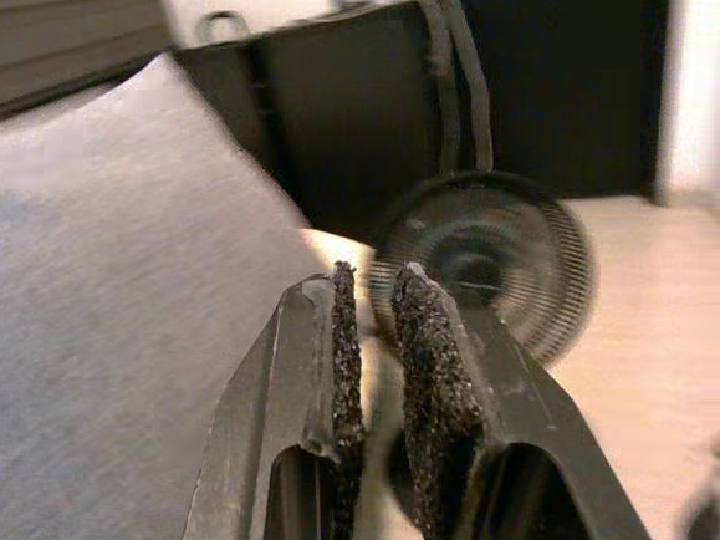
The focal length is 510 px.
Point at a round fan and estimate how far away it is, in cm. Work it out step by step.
Position in the image: (490, 255)
Edge pixels: (375, 247), (593, 278)
Size in the image = sqrt((593 - 375)^2 + (278 - 247)^2) = 220 px
Real size: about 31.9 cm
Depth = focal length * real size / size in the image = 510 * 31.9 / 220 = 74.0 cm
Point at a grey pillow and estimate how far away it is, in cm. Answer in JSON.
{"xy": [87, 300], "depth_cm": 21.9}
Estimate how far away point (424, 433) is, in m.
0.077
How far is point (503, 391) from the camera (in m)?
0.067
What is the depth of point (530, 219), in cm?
75.6
